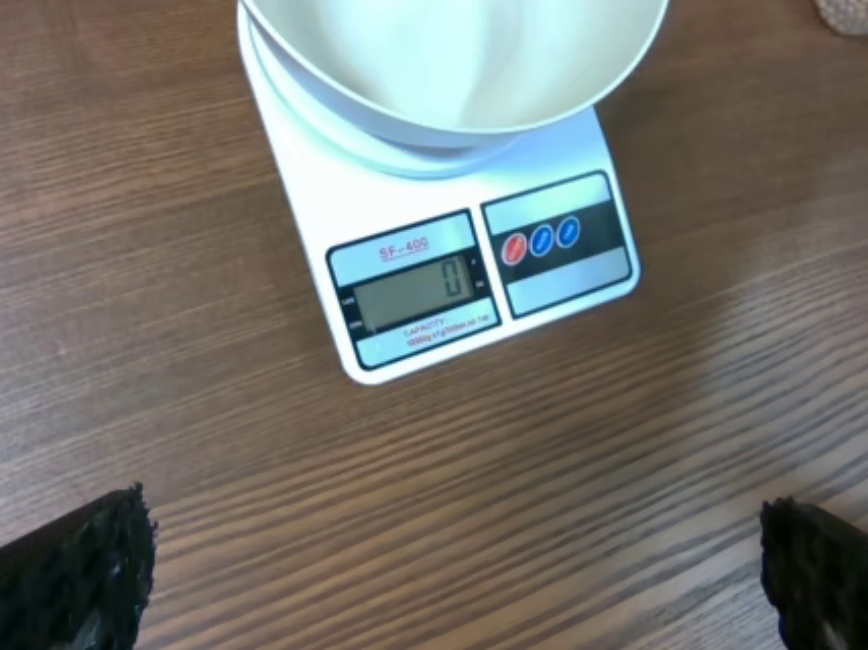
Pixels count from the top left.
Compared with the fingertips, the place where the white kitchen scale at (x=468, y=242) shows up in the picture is higher.
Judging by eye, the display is 28.8 centimeters from the camera.
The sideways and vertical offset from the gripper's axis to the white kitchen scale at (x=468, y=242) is 0.2 centimeters to the left and 3.6 centimeters down.
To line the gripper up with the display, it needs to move 2.9 centimeters to the left.
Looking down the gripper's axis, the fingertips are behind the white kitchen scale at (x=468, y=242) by 20.7 centimeters.
